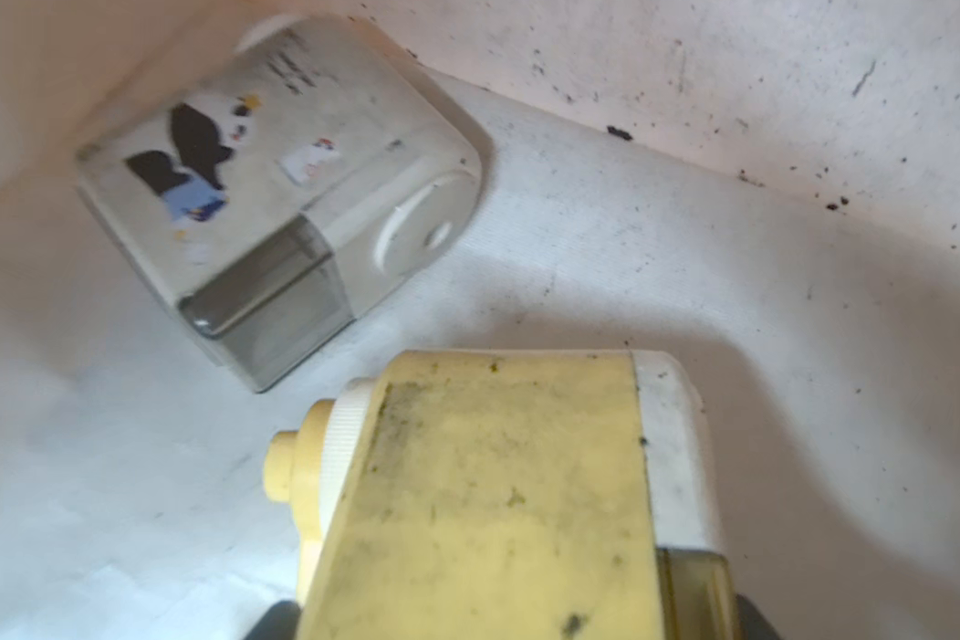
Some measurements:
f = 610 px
range to the yellow-and-white sharpener seen at (517, 515) (metres) = 0.085
range to the panda-print pencil sharpener seen at (280, 192) (metres) = 0.142
estimated 3D distance, the panda-print pencil sharpener seen at (280, 192) to the yellow-and-white sharpener seen at (517, 515) (metres) = 0.093
grip width for the panda-print pencil sharpener seen at (280, 192) (metres) = 0.078
